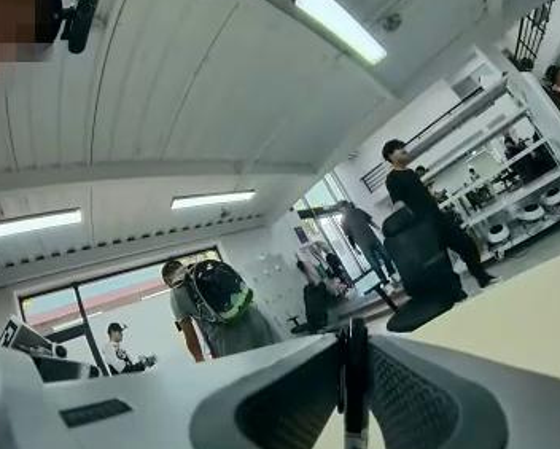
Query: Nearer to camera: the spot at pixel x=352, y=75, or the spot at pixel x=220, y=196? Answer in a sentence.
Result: The spot at pixel x=352, y=75 is the nearer one.
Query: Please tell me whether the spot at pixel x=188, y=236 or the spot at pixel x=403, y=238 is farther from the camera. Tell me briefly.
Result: The spot at pixel x=188, y=236, I'd say.
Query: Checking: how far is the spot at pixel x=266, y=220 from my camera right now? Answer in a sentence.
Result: It's 17.6 feet away.
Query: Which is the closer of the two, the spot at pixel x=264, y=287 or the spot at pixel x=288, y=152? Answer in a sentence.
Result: The spot at pixel x=288, y=152 sits closer.
